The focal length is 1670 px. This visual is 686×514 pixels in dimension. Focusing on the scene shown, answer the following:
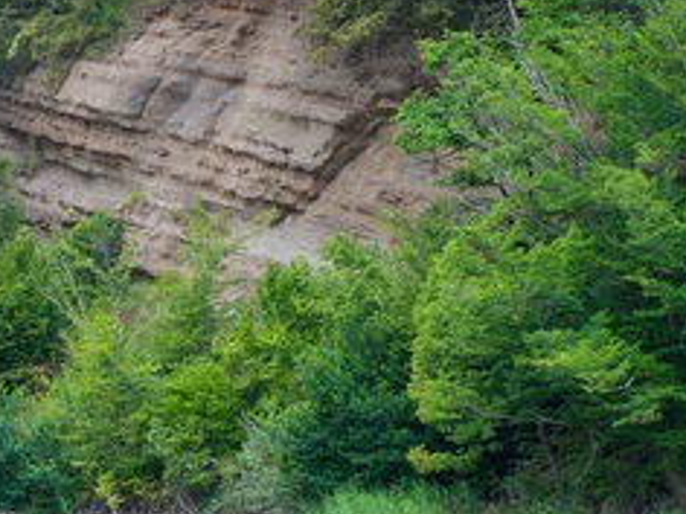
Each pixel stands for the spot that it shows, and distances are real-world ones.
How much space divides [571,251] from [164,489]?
9.33 meters

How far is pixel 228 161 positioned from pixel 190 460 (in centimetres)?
1186

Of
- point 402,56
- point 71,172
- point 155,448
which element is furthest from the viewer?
point 71,172

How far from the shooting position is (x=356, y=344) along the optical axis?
26.7 metres

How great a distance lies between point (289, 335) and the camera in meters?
29.7

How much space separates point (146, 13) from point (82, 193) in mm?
5006

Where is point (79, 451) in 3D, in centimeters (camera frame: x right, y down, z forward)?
(-477, 353, 3015)

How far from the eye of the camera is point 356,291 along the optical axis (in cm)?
2729

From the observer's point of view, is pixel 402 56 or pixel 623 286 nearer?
pixel 623 286

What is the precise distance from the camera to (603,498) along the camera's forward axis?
25.5 metres

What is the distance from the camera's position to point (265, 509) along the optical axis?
1092 inches

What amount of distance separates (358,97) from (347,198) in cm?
238

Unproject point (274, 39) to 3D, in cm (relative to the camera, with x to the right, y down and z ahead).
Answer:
(-162, -517, 3966)

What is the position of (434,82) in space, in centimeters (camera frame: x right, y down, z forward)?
(196, -375, 3625)

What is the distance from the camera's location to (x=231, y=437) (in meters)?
29.3

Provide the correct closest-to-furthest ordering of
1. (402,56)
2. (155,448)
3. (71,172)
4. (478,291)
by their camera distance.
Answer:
1. (478,291)
2. (155,448)
3. (402,56)
4. (71,172)

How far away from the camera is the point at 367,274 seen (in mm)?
27966

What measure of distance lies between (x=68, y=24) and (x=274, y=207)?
973 cm

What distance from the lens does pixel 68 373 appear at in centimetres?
3317

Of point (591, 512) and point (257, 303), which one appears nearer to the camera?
point (591, 512)

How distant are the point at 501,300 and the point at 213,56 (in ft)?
60.5

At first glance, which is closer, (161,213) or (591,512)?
(591,512)

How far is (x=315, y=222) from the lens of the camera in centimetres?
3675
